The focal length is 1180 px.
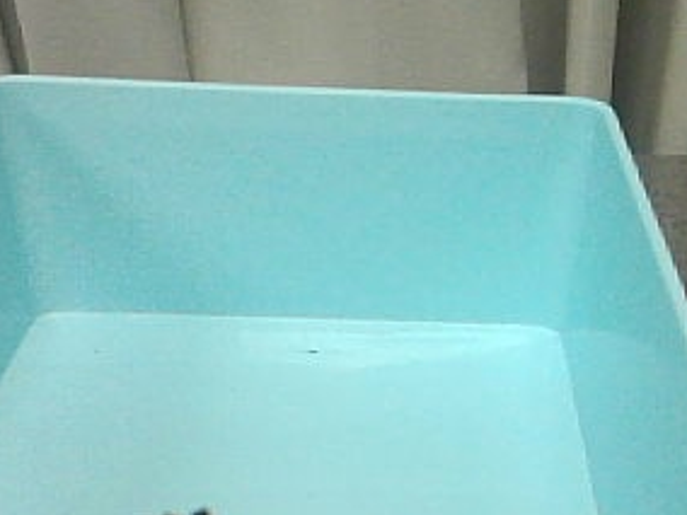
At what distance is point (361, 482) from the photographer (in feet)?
1.346

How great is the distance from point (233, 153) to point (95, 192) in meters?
0.059

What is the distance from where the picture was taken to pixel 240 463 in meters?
0.421

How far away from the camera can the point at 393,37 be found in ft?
2.118

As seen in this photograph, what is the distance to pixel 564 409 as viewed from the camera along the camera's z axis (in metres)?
0.447

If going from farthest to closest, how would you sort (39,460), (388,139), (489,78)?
(489,78), (388,139), (39,460)

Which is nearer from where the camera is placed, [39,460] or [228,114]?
[39,460]

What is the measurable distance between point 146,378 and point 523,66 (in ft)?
0.987

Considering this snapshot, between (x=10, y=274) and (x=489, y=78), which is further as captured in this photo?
(x=489, y=78)

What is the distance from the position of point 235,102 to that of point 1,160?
0.092m

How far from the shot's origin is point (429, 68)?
0.653 m

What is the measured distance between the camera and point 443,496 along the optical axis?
403 mm

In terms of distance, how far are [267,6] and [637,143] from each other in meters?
0.233

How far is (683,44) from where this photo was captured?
66.1cm

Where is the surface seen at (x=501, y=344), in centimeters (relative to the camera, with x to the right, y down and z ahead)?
(6.6, 3.6, 48.9)

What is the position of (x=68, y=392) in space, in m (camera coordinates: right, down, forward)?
(-0.104, 0.052, 0.460)

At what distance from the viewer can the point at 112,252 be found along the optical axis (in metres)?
0.497

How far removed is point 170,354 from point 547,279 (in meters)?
0.157

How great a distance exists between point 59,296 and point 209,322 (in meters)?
0.063

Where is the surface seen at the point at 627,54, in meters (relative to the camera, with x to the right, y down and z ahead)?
(0.163, -0.117, 0.678)

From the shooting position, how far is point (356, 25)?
0.643m

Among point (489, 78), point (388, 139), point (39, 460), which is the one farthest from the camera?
point (489, 78)
